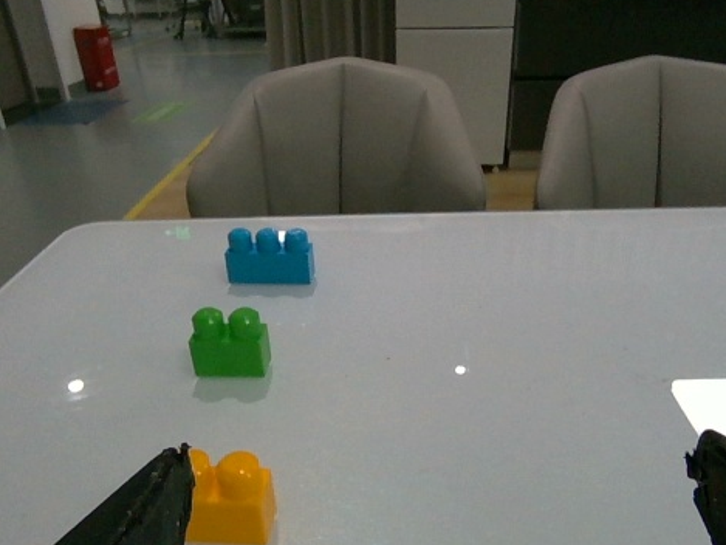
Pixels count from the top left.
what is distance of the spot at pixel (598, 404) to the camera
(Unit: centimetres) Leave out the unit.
49.3
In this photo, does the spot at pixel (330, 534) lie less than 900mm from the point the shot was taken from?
yes
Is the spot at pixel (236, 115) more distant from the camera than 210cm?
no
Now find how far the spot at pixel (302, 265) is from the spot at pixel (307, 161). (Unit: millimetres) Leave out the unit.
400
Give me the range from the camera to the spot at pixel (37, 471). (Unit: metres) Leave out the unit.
0.455
